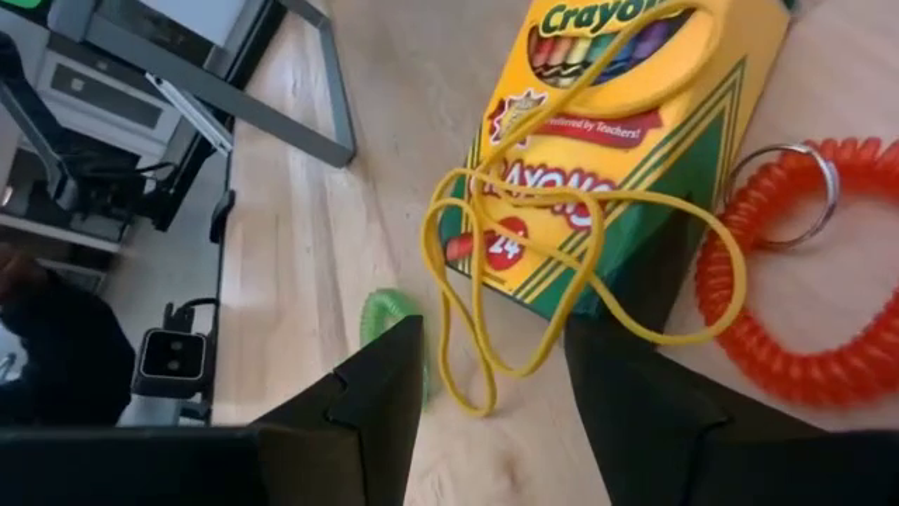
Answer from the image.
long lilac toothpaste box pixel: Not found
